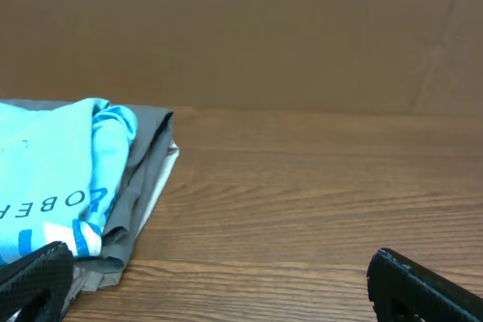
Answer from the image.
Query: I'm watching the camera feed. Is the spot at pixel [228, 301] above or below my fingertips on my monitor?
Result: below
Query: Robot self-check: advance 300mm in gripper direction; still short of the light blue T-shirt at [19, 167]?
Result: no
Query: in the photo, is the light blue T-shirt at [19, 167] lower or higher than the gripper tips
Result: higher
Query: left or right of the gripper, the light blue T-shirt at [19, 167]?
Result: left
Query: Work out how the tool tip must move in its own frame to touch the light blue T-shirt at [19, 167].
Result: left by 167mm, then down by 54mm, then forward by 152mm
